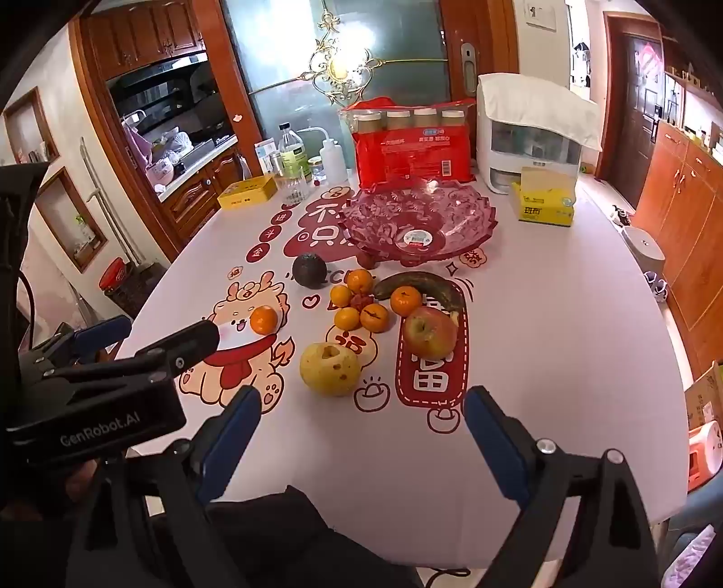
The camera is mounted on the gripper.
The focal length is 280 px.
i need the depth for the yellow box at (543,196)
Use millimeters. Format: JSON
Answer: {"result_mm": 450}
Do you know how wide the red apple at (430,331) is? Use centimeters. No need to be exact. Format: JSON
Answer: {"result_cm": 7}
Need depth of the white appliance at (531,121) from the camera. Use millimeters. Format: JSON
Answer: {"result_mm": 380}
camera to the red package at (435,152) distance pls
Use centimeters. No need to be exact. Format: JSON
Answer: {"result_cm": 56}
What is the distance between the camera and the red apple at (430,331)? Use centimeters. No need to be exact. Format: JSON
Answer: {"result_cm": 31}
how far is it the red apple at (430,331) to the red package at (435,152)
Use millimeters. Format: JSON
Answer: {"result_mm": 478}
